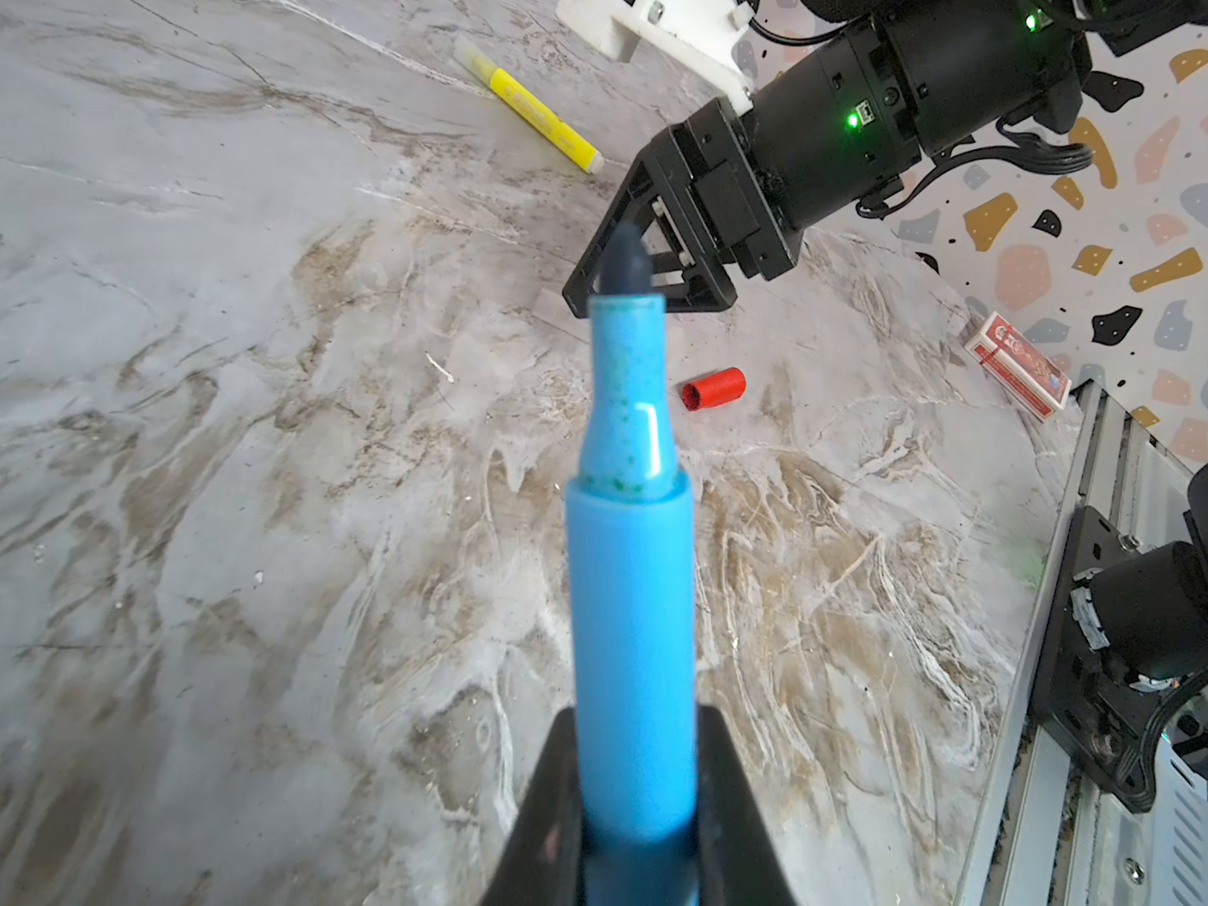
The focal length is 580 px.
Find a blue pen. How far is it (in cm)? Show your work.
Location: (632, 489)
Edges: (569, 567), (693, 563)
Apparent size = sqrt((693 - 569)^2 + (567 - 563)^2) = 124 px
Real size: about 1.4 cm
Depth = focal length * real size / apparent size = 580 * 1.4 / 124 = 6.5 cm
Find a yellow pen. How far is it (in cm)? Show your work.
Location: (472, 57)
Edges: (454, 43), (600, 168)
Apparent size = sqrt((600 - 454)^2 + (168 - 43)^2) = 192 px
Real size: about 13.9 cm
Depth = focal length * real size / apparent size = 580 * 13.9 / 192 = 42.0 cm
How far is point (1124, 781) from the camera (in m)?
0.30
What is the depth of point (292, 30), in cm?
36.2
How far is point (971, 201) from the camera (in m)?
0.60
